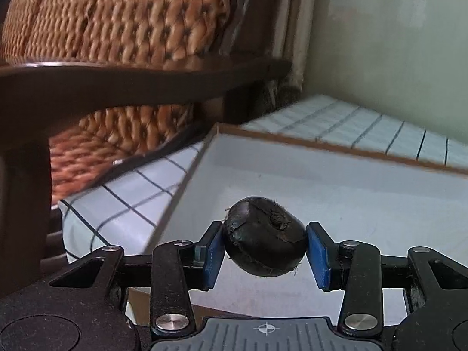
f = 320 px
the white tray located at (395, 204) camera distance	0.309 m.
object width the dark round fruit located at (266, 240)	0.037 m.
